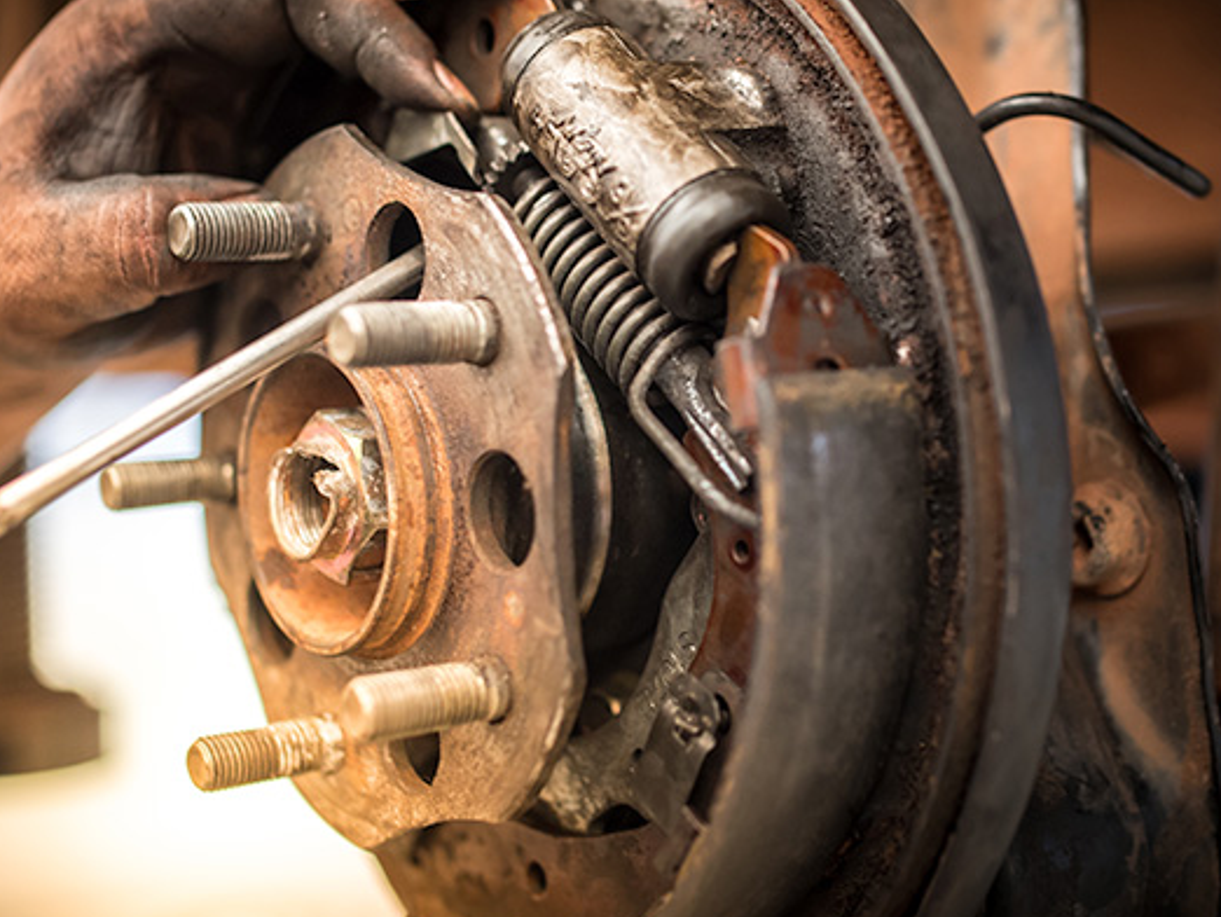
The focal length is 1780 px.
camera to the axle nut near (330, 497) distance pls
Options: 17.3cm | 35.2cm
-> 35.2cm
I'd like the real length of the axle nut near (330, 497), please.
Options: 7.3cm | 3.5cm
-> 3.5cm
how far is it the metal tool near (178, 408) to the coil spring near (592, 284)
Options: 17.3cm | 8.8cm | 33.9cm
-> 8.8cm
